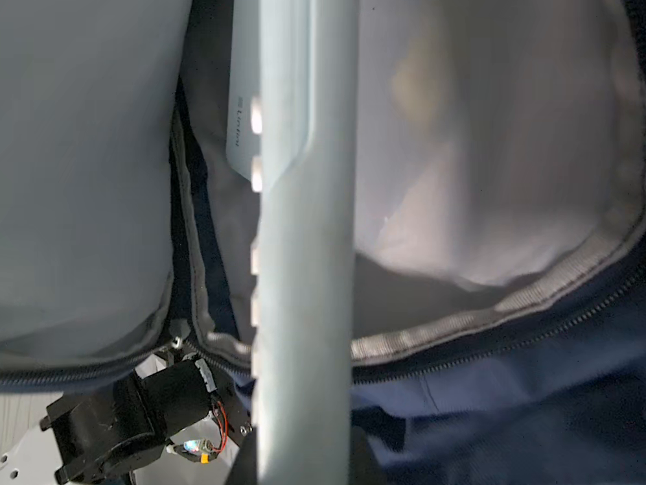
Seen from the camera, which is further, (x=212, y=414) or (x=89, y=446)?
(x=212, y=414)

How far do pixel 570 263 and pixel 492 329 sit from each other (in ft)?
0.105

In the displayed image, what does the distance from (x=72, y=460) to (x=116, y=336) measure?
0.245 m

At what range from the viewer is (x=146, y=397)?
1.381ft

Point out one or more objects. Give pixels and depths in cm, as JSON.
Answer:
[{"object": "light blue calculator", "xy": [301, 168], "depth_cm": 6.6}]

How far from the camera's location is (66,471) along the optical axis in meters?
0.364

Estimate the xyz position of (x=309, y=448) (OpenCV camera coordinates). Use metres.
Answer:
(-0.002, 0.030, 0.071)

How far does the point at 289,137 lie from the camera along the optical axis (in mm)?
65

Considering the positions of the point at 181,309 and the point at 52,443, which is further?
the point at 52,443

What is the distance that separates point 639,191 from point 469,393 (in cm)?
8.1

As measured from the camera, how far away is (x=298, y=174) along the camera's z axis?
66 mm

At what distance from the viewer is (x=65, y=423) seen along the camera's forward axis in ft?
1.250

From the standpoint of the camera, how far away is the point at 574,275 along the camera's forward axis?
0.141m

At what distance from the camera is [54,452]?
37.1cm

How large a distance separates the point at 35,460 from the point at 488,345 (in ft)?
1.277

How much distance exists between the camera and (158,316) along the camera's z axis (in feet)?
0.720

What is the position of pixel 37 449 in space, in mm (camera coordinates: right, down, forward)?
(-241, 163, 371)
